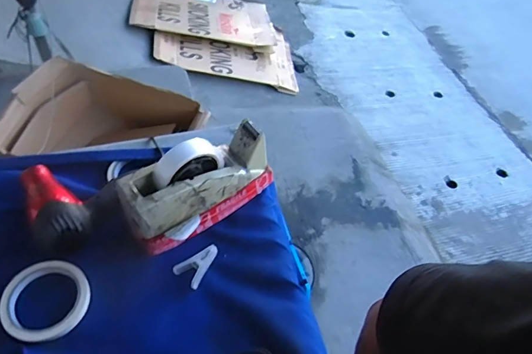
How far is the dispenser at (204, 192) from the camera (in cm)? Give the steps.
Opposite edges: (127, 222), (266, 156)
Physical size ≈ 21.2 cm
Apparent size = sqrt((266 - 127)^2 + (222 - 156)^2) = 154 px
Focal length ≈ 410 px
Distance from the camera = focal length * physical size / apparent size = 410 * 21.2 / 154 = 56.4 cm
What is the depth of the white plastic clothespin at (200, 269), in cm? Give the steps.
Opposite edges: (218, 252), (190, 283)
Physical size ≈ 5.6 cm
Apparent size = sqrt((218 - 190)^2 + (283 - 252)^2) = 42 px
Distance from the camera = focal length * physical size / apparent size = 410 * 5.6 / 42 = 54.7 cm
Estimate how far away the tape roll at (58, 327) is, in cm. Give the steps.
Opposite edges: (0, 302), (90, 301)
Physical size ≈ 11.0 cm
Apparent size = sqrt((90 - 0)^2 + (302 - 301)^2) = 90 px
Distance from the camera = focal length * physical size / apparent size = 410 * 11.0 / 90 = 50.1 cm
